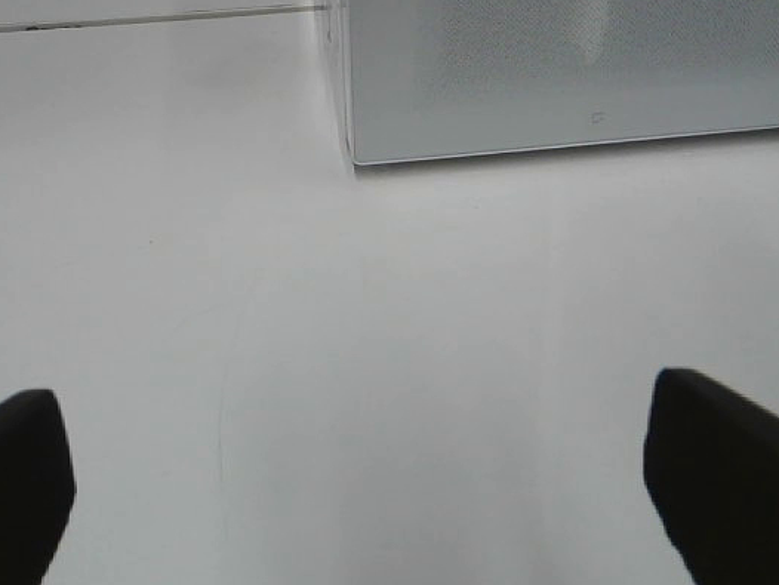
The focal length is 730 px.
**Question:** lateral delta fingertips to the white box-shaped microwave oven
I need it in inches. Format: JSON Positive means right.
**Answer:** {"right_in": 3}

**Question:** Please estimate how far the white box-shaped microwave oven lies ahead of the gripper tips along its pointing axis. I need it in inches. Format: JSON
**Answer:** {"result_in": 15}

